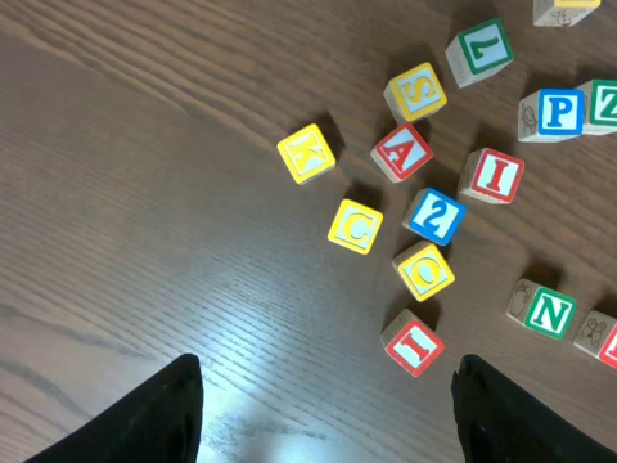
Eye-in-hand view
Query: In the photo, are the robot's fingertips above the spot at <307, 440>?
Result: yes
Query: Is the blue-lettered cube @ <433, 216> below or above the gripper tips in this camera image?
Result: above
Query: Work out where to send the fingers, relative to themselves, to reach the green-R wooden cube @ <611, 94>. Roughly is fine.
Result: 7 in right, 1 in up, 8 in forward
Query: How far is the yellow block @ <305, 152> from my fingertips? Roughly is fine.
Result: 8 in
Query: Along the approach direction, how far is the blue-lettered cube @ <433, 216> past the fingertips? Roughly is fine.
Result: 7 in
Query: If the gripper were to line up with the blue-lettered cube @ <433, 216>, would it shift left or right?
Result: right
